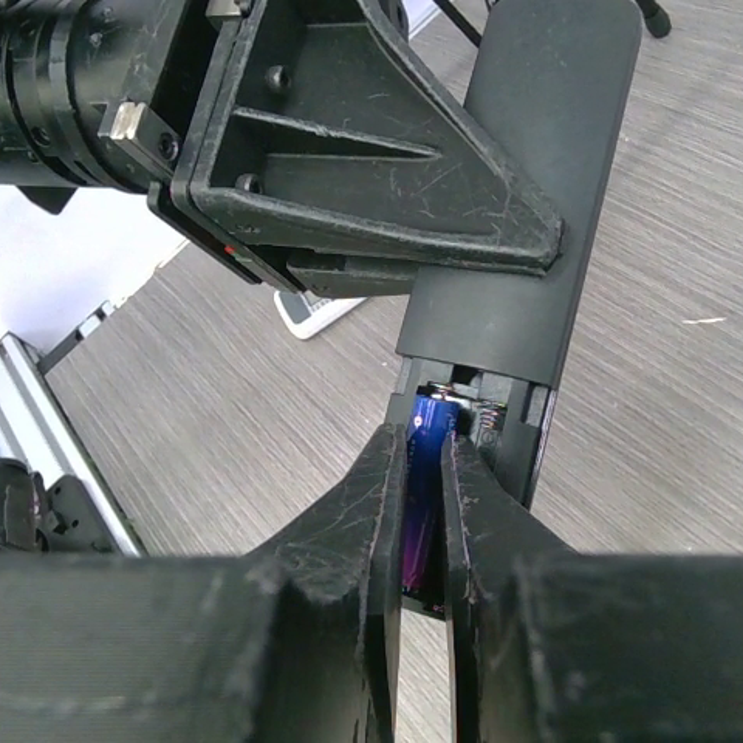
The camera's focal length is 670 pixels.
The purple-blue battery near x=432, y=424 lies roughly 1.3 cm from the fingertips.
